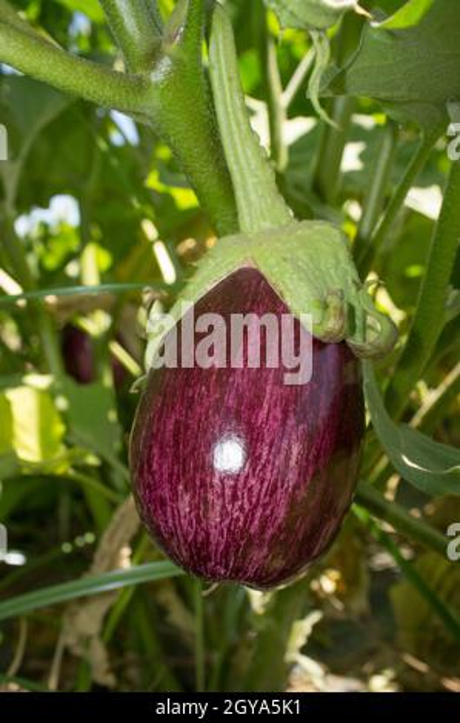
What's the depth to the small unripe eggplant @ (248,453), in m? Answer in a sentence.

The small unripe eggplant @ (248,453) lies at roughly 0.616 metres from the camera.

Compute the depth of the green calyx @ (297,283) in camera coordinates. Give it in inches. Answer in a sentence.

The depth of the green calyx @ (297,283) is 24.7 inches.

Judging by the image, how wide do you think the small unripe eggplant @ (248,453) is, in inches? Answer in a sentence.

Measured across, the small unripe eggplant @ (248,453) comes to 3.6 inches.

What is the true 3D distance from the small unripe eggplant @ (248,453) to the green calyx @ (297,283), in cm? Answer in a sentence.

distance from the small unripe eggplant @ (248,453) to the green calyx @ (297,283) is roughly 7.2 centimetres

